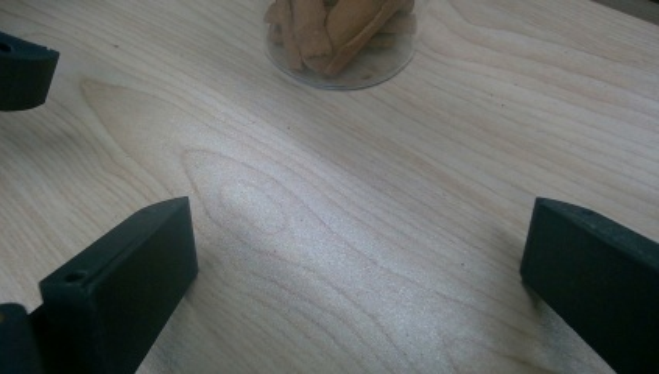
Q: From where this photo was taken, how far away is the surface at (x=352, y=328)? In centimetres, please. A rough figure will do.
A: 7
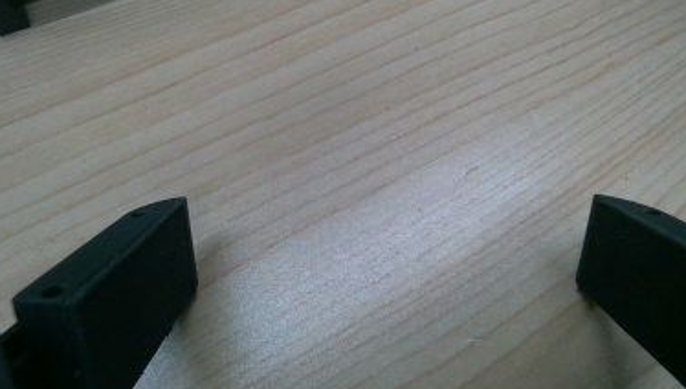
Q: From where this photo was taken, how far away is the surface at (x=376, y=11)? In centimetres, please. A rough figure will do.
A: 13
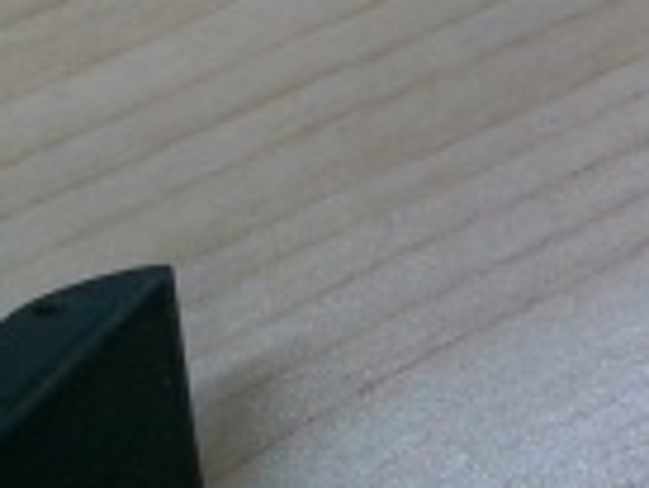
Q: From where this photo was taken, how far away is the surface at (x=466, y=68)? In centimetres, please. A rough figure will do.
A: 11
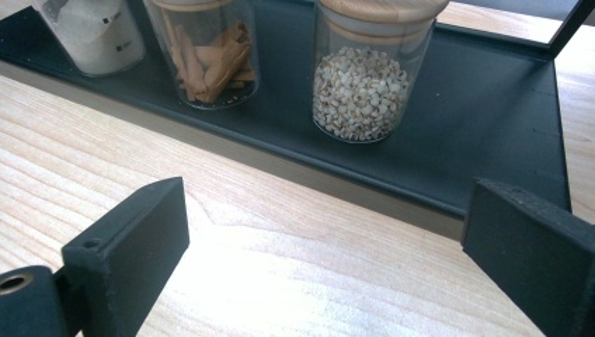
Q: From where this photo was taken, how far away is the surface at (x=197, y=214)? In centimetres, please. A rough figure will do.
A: 17
